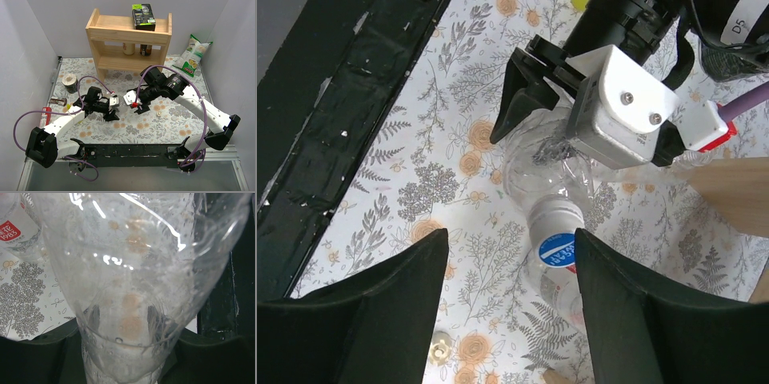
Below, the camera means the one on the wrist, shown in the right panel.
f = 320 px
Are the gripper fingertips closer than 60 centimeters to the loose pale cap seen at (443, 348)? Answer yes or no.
yes
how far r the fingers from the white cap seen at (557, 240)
2.7 centimeters
